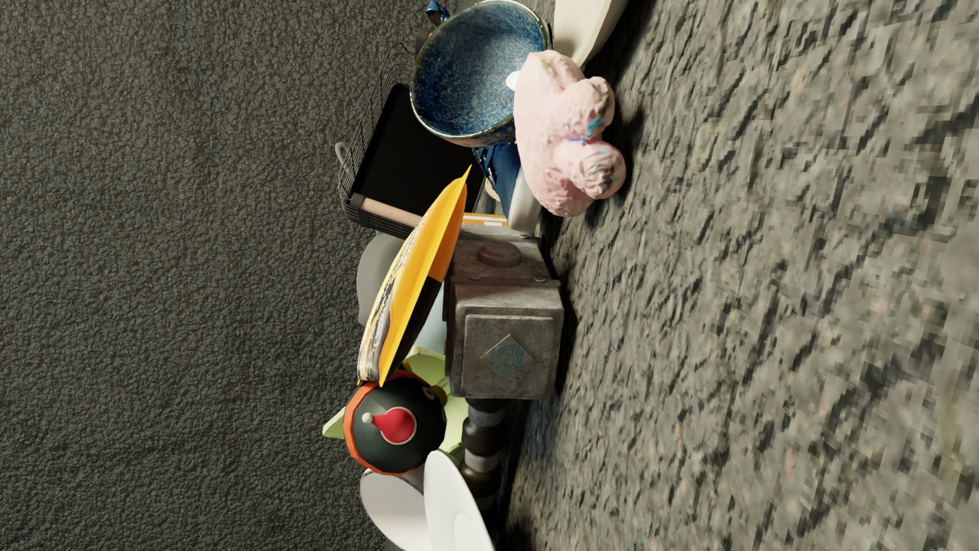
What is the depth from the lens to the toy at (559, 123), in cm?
44.0
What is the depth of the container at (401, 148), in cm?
87.3
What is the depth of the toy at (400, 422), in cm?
64.2
